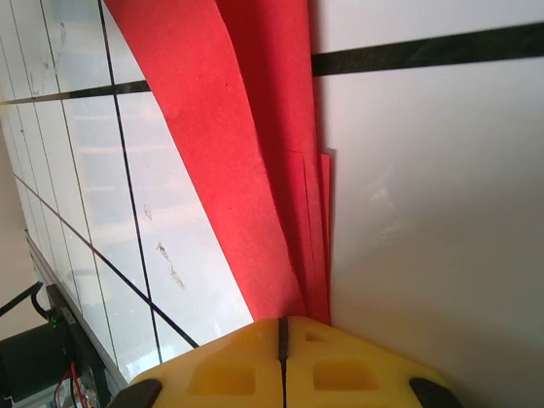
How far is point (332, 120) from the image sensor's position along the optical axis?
0.07m

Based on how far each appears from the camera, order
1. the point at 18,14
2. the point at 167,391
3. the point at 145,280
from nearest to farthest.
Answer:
the point at 167,391 < the point at 145,280 < the point at 18,14

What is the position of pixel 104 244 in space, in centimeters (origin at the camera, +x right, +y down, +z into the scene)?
(-10.1, 2.4, 23.3)

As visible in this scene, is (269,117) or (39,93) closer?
(269,117)

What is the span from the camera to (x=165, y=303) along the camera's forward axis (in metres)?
0.17

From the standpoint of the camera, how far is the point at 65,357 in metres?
0.39

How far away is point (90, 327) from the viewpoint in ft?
1.15

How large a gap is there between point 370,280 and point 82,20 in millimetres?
171

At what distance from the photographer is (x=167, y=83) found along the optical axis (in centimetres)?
10.9

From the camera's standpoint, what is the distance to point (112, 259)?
227 mm

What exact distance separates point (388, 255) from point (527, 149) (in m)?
0.03

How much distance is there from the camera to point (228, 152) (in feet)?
0.31

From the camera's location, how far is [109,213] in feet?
0.68

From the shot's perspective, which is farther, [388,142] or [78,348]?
[78,348]

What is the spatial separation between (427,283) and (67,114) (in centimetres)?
23.1

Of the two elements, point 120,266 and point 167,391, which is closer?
point 167,391

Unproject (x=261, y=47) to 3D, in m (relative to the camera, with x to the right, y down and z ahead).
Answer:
(-0.002, -0.031, 0.075)

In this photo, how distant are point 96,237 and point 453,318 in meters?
0.23

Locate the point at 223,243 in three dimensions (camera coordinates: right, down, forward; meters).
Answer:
(-0.014, 0.011, 0.108)

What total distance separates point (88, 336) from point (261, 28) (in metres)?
0.38

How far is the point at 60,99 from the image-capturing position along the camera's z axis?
0.23 meters

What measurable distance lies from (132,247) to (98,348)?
20.6 centimetres

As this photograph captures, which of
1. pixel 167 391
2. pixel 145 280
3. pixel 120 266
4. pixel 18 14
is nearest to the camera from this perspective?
pixel 167 391
